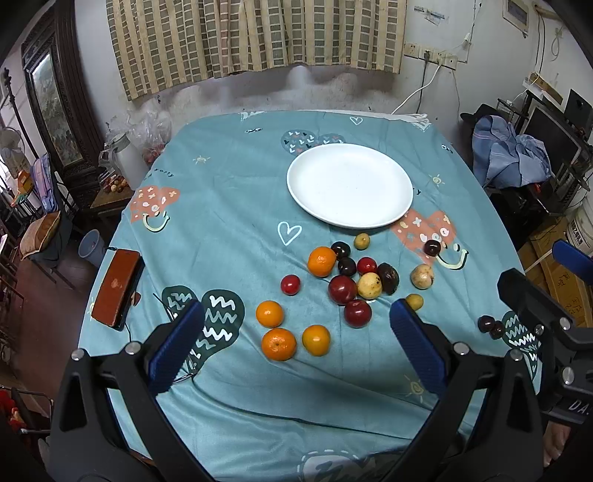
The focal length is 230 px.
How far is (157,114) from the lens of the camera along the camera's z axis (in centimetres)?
104.3

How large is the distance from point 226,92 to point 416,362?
1.321m

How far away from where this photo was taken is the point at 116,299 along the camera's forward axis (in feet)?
0.973

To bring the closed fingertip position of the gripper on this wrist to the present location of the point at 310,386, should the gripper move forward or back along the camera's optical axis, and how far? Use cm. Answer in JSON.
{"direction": "forward", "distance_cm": 11.7}

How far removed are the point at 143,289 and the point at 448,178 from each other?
28.04 inches

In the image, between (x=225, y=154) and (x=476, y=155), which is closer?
(x=225, y=154)

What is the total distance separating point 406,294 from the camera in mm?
321

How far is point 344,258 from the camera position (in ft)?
1.119

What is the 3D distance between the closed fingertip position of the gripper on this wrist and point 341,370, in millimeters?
202

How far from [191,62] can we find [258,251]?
1008 millimetres

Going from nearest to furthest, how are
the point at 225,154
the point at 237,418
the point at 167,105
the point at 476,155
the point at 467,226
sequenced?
the point at 237,418
the point at 467,226
the point at 225,154
the point at 476,155
the point at 167,105

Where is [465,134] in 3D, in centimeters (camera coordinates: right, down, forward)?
(112.4, -67.0, 108.9)

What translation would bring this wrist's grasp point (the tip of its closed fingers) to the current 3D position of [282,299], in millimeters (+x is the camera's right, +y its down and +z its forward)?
(-21, 60, 199)

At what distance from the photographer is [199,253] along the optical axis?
376mm

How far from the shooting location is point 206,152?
56.1cm

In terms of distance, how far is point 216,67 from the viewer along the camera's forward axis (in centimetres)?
77.5

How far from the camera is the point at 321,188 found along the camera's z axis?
45.9cm

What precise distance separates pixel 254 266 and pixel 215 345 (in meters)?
0.142

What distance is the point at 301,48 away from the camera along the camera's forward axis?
0.809 metres

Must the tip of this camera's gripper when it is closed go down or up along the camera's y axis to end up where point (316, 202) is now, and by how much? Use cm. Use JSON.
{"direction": "up", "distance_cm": 9.7}

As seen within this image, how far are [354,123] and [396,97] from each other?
676 mm

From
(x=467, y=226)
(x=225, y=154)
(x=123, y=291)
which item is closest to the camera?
(x=123, y=291)

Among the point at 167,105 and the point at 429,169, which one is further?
the point at 167,105

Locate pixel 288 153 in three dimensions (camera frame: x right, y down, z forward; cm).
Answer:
(-1.9, -20.4, 54.1)

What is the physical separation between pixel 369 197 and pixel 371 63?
78.7 cm

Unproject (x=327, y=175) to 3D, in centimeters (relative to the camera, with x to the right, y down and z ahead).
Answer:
(6.8, -13.1, 48.2)

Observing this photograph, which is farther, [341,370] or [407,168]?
[407,168]
